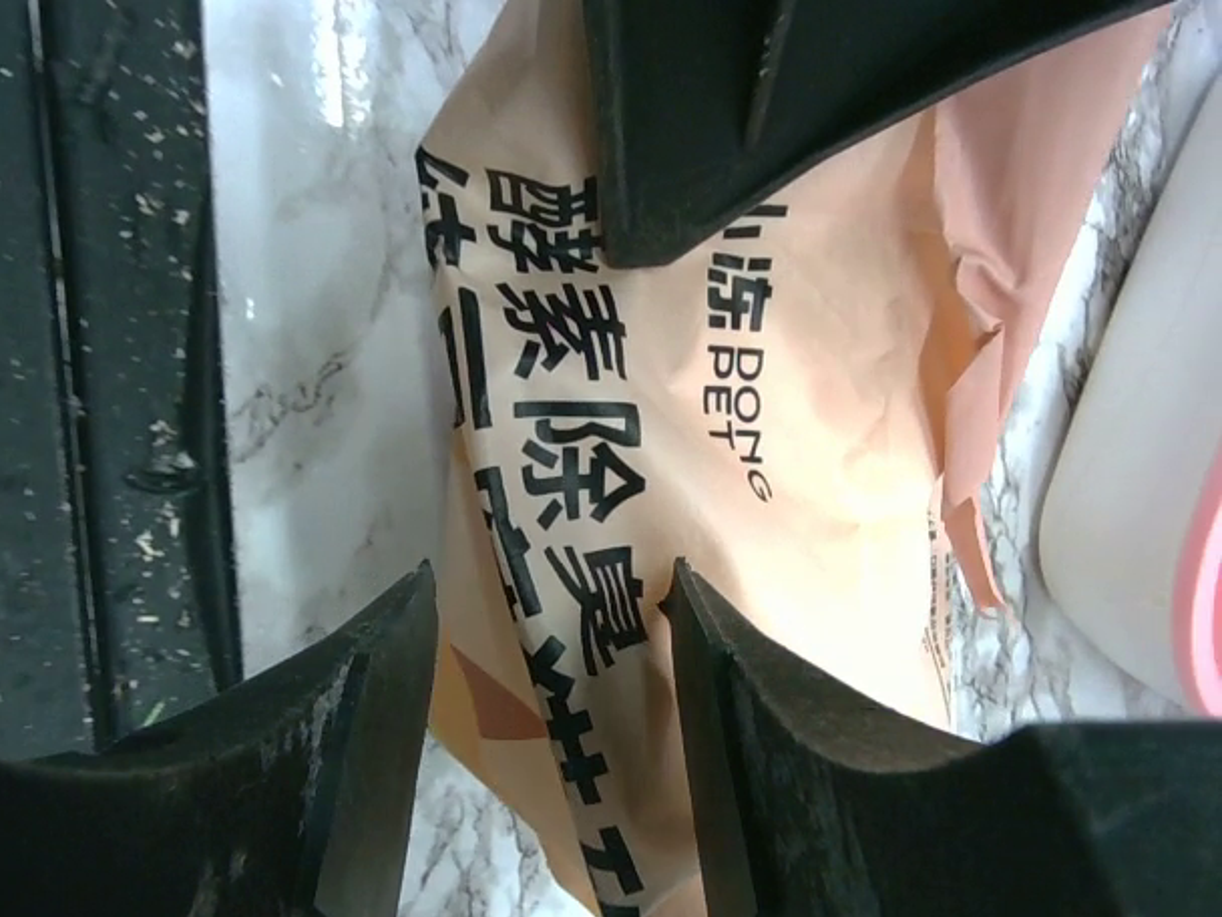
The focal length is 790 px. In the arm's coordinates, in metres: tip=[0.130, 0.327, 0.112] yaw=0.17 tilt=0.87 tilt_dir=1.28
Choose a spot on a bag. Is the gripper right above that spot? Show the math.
Bag: at (760, 407)
Spot straight below the gripper: (552, 591)
Offset right in the image ≈ 0.042 m
Offset up in the image ≈ 0.034 m
Image right, in the arm's axes = (cos(yaw), sin(yaw)) = (cos(0.17), sin(0.17)) = (0.986, 0.169)
Image up, in the arm's axes = (-sin(yaw), cos(yaw)) = (-0.169, 0.986)
Move = offset right × image right + offset up × image up = 0.042 × (0.986, 0.169) + 0.034 × (-0.169, 0.986) = (0.036, 0.041) m
Goal = tip + move = (0.130, 0.327) + (0.036, 0.041) = (0.166, 0.368) m
Length of the move = √(0.036² + 0.041²) = 0.055 m
Lined up (within 0.02 m)? 0.055 ≥ 0.02, so no
